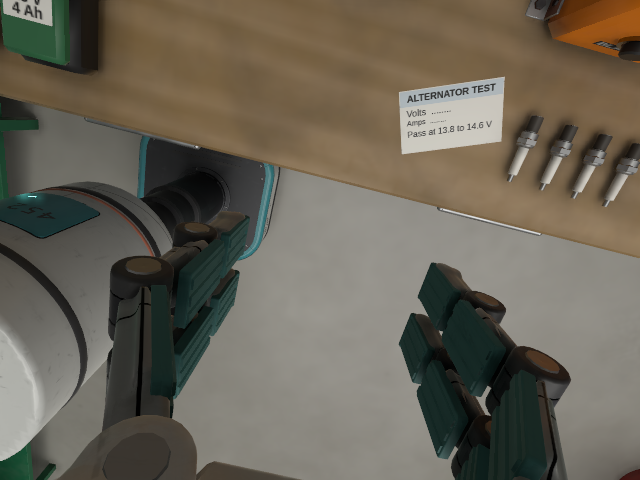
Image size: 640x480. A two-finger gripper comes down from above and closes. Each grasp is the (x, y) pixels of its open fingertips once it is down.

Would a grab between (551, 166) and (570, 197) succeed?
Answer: No

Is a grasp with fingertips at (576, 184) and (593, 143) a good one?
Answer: No

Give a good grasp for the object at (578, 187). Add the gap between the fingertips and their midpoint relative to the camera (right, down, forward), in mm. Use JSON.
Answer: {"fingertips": [[569, 161], [596, 171]], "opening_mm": 39, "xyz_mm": [341, -95, 430]}

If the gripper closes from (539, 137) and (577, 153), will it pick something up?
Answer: Yes

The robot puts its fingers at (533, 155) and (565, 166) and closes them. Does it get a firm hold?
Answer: Yes

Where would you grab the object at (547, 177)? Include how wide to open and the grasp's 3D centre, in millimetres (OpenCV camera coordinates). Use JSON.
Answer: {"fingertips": [[536, 157], [571, 155]], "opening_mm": 43, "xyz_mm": [301, -107, 428]}

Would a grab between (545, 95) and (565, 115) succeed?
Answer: No

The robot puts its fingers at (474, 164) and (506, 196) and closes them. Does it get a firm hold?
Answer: No

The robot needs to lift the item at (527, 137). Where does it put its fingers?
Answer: [[504, 143], [532, 153]]

